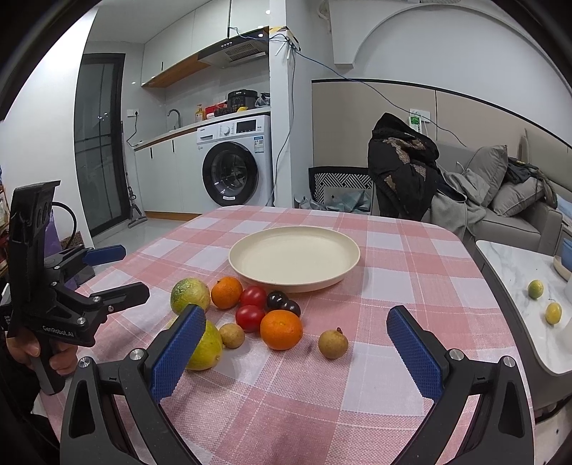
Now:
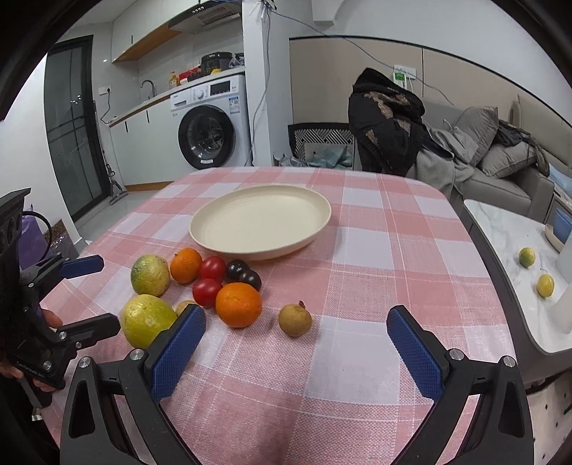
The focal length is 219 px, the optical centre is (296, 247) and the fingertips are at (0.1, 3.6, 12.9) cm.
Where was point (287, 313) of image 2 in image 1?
[328, 337]
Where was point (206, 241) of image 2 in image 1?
[246, 272]
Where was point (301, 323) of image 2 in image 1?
[340, 345]
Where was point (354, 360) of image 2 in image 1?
[384, 379]
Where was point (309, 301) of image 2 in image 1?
[344, 329]
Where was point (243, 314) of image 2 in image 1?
[288, 337]
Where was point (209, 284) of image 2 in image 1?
[251, 311]
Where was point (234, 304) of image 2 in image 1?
[280, 328]
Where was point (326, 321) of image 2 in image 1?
[358, 346]
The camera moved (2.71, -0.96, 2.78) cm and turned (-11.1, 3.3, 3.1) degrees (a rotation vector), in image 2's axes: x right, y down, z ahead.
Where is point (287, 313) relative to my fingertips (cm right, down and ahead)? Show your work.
In image 1: (328, 337)
Lens distortion: too large to triangulate
Estimated depth ≈ 16.3 cm
Right of the camera ≈ -0.7 cm
Down from the camera ≈ 5.1 cm
From the fingertips = (right, down, depth) - fingertips = (-0.7, 5.1, 16.3) - (0.1, 3.6, 12.9) = (-0.8, 1.5, 3.4) cm
Would closing now pinch that exact spot? no
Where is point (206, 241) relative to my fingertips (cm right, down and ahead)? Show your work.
In image 1: (246, 272)
Lens distortion: too large to triangulate
Estimated depth ≈ 27.1 cm
Right of the camera ≈ -11.9 cm
Down from the camera ≈ -0.7 cm
From the fingertips = (right, down, depth) - fingertips = (-11.9, -0.7, 27.1) - (0.1, 3.6, 12.9) = (-12.0, -4.3, 14.2) cm
Would closing now pinch that exact spot? no
